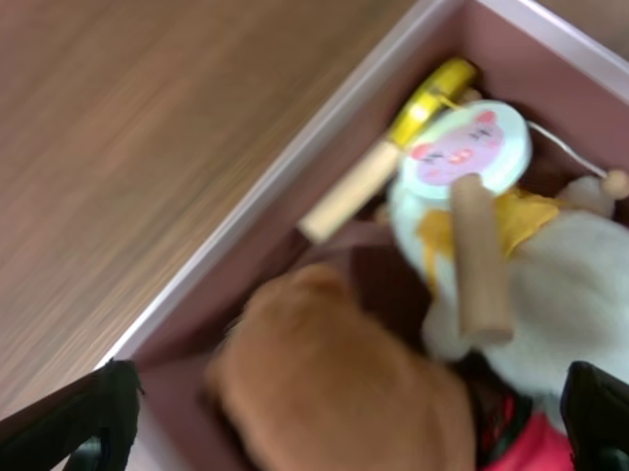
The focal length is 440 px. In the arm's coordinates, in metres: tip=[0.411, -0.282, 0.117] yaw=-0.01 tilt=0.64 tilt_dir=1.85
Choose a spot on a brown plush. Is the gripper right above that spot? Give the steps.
Brown plush: at (339, 402)
Where the gripper would land: (383, 351)
Offset right in the image ≈ -0.014 m
Offset up in the image ≈ -0.015 m
Image right, in the arm's axes = (cos(yaw), sin(yaw)) = (cos(-0.01), sin(-0.01)) = (1.000, -0.010)
Image up, in the arm's axes = (-sin(yaw), cos(yaw)) = (0.010, 1.000)
Move = offset right × image right + offset up × image up = -0.014 × (1.000, -0.010) + (-0.015) × (0.010, 1.000) = (-0.014, -0.015) m
Goal = tip + move = (0.411, -0.282) + (-0.014, -0.015) = (0.397, -0.297) m
Length of the move = √((-0.014)² + (-0.015)²) = 0.021 m
Lined up (within 0.02 m)? 0.021 ≥ 0.02, so no
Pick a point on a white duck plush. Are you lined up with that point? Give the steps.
White duck plush: at (599, 285)
Where the gripper would land: (383, 351)
Offset right in the image ≈ 0.069 m
Offset up in the image ≈ 0.023 m
Image right, in the arm's axes = (cos(yaw), sin(yaw)) = (cos(-0.01), sin(-0.01)) = (1.000, -0.010)
Image up, in the arm's axes = (-sin(yaw), cos(yaw)) = (0.010, 1.000)
Move = offset right × image right + offset up × image up = 0.069 × (1.000, -0.010) + 0.023 × (0.010, 1.000) = (0.069, 0.022) m
Goal = tip + move = (0.411, -0.282) + (0.069, 0.022) = (0.480, -0.260) m
Length of the move = √(0.069² + 0.022²) = 0.072 m
Lined up (within 0.02 m)? 0.072 ≥ 0.02, so no
